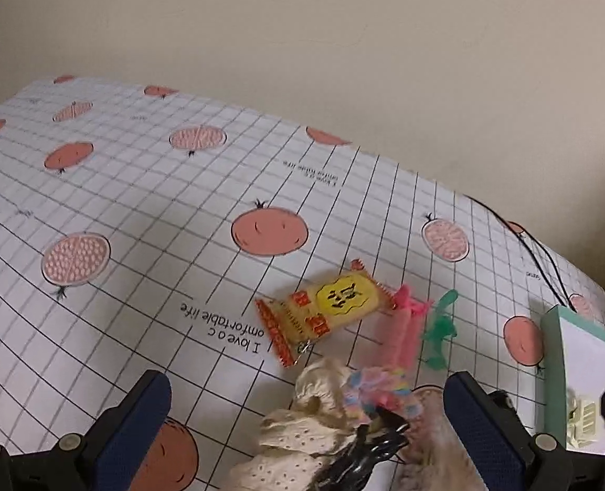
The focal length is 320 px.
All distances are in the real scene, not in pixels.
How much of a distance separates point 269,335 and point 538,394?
26.6 centimetres

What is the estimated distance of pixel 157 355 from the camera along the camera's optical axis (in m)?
0.192

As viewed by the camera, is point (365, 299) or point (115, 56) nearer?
point (365, 299)

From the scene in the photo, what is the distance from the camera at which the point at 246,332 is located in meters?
0.218

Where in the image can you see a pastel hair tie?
[378,385]

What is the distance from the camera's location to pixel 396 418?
0.156 metres

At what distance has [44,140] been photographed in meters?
0.322

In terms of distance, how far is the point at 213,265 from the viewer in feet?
0.818

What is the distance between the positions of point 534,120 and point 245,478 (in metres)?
0.469

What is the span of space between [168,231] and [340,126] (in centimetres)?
27.1

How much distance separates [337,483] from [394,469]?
0.065 meters

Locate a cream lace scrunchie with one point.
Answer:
[278,467]

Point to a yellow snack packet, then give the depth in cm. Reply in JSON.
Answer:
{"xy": [326, 312], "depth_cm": 21.4}

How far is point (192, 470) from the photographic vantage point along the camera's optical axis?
149 millimetres

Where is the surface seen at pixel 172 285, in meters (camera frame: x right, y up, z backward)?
(-0.099, -0.029, -0.230)

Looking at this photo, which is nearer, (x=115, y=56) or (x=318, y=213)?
(x=318, y=213)

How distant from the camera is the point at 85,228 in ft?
0.806

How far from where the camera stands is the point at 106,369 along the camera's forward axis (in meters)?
0.176

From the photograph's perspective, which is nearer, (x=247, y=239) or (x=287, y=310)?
(x=287, y=310)

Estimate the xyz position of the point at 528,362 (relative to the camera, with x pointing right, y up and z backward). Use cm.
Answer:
(22.6, -11.0, -24.8)
